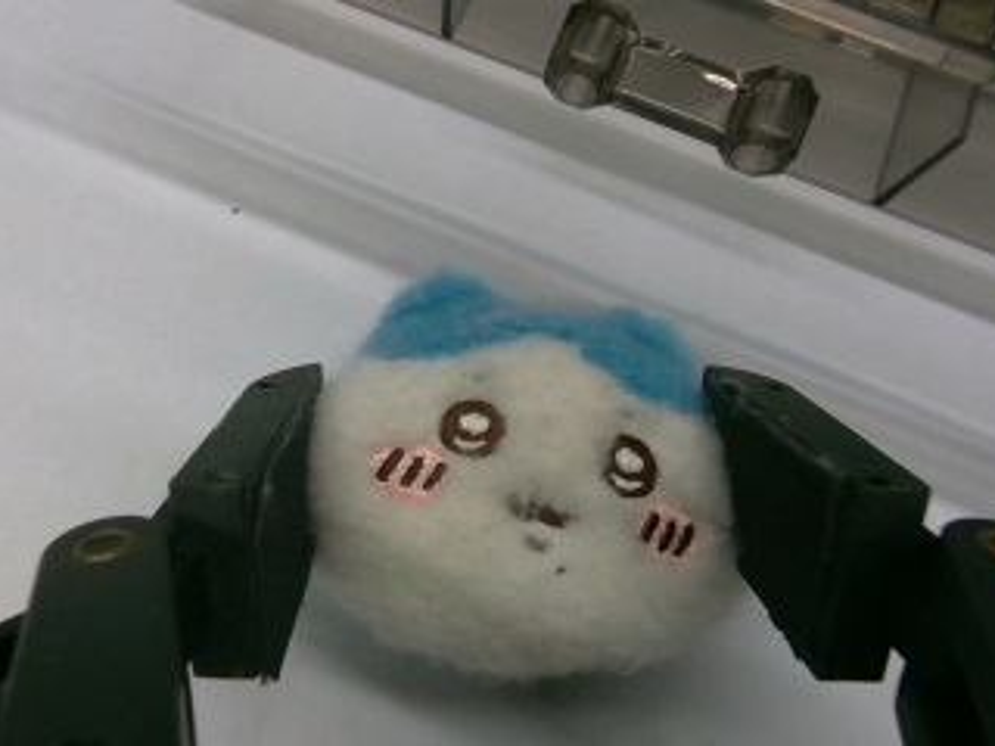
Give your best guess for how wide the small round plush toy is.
5.2 centimetres.

